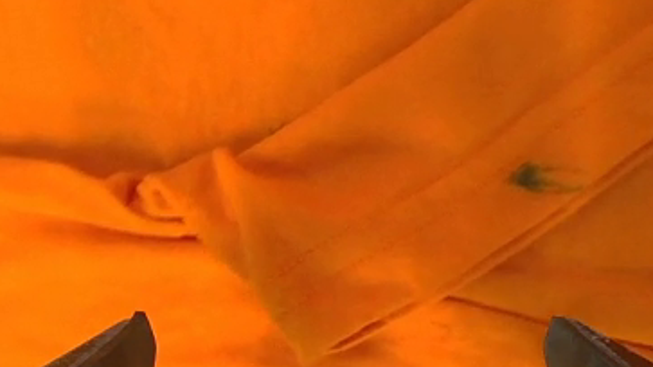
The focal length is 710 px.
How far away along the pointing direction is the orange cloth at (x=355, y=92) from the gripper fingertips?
4.9 centimeters along the approach axis.

